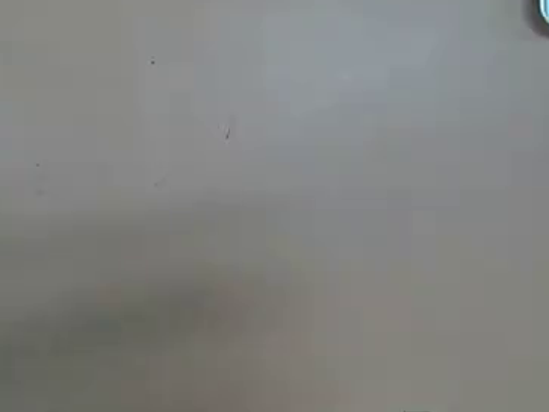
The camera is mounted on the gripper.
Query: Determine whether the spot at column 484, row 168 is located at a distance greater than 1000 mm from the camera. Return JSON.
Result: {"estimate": false}
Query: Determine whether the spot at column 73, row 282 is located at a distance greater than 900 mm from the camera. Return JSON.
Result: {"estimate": false}
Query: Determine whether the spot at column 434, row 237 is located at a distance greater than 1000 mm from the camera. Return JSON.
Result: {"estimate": false}
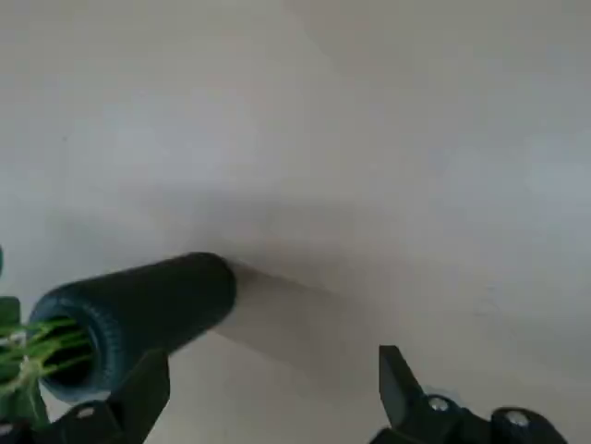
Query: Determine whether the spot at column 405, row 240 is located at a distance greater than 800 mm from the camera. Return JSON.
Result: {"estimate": false}
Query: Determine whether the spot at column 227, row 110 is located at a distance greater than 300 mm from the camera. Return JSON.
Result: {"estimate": true}
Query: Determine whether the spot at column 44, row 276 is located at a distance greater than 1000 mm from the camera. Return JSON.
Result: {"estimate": false}
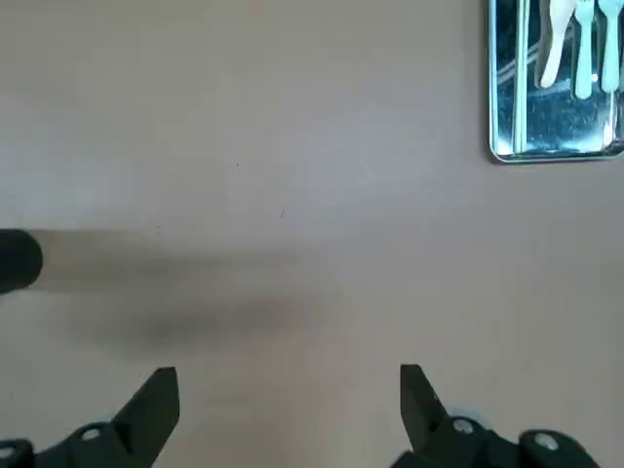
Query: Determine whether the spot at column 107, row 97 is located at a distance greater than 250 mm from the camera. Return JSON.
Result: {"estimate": true}
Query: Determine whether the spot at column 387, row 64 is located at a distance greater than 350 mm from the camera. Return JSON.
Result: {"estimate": true}
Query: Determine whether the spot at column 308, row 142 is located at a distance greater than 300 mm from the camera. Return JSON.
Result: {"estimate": true}
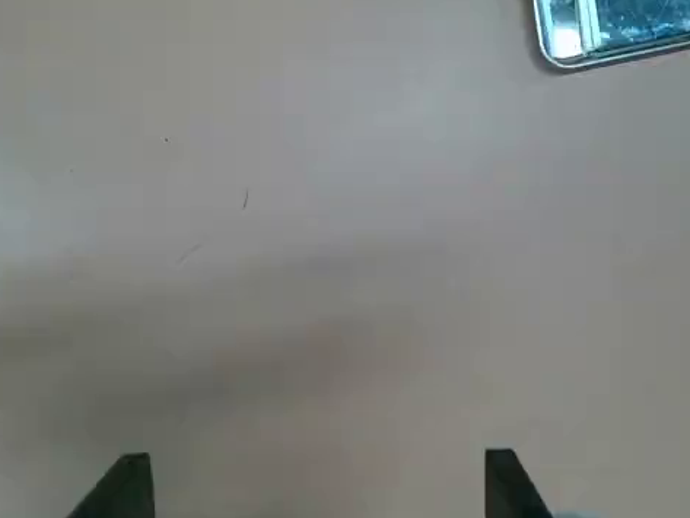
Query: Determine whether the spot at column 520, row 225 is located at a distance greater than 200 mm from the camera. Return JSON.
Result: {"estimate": true}
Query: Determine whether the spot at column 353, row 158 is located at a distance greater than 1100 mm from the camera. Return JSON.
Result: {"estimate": false}
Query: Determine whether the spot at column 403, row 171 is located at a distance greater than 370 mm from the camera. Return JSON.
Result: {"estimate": true}
